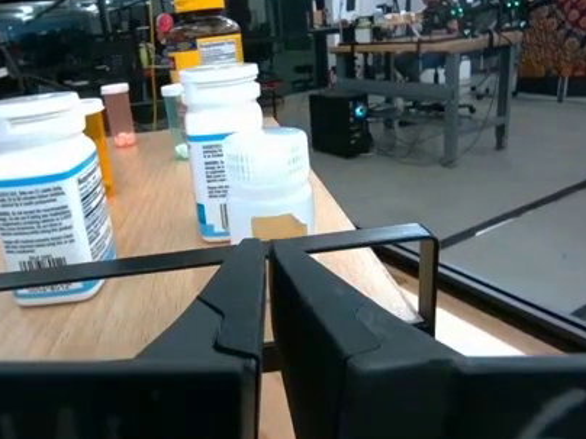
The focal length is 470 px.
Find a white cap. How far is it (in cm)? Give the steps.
Location: (266, 152)
Endpoints: (224, 162), (308, 154)
Size in the image = sqrt((308 - 224)^2 + (162 - 154)^2) = 84 px
True size ≈ 3.5 cm
Distance = focal length * true size / size in the image = 470 * 3.5 / 84 = 19.6 cm
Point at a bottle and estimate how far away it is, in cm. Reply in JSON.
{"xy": [39, 177], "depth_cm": 20.5}
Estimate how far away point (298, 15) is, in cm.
496.6
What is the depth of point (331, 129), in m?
3.849
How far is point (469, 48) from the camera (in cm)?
283.4
